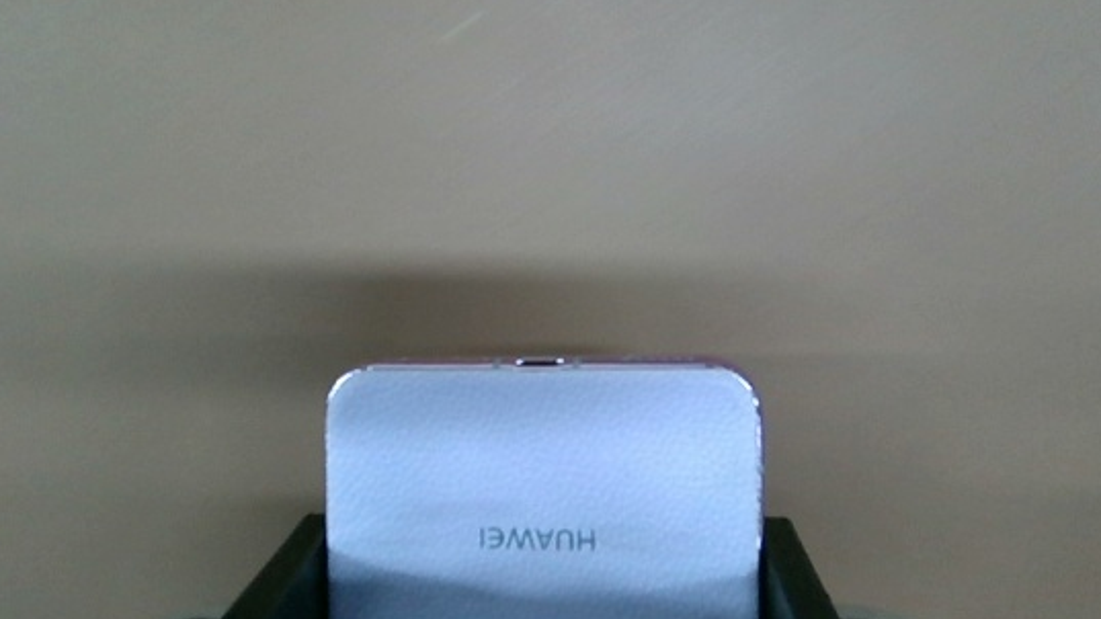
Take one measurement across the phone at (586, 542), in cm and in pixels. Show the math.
True span: about 7.1 cm
Edge pixels: (329, 542), (759, 542)
Apparent span = 759 - 329 = 430 px
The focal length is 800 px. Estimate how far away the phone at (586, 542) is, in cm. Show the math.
Distance from the camera = focal length * true span / apparent span = 800 * 7.1 / 430 = 13.2 cm
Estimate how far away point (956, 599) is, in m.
0.21
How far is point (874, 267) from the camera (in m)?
0.20
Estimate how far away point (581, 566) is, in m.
0.13
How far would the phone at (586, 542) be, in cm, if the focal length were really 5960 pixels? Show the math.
Distance from the camera = focal length * true span / apparent span = 5960 * 7.1 / 430 = 98.4 cm
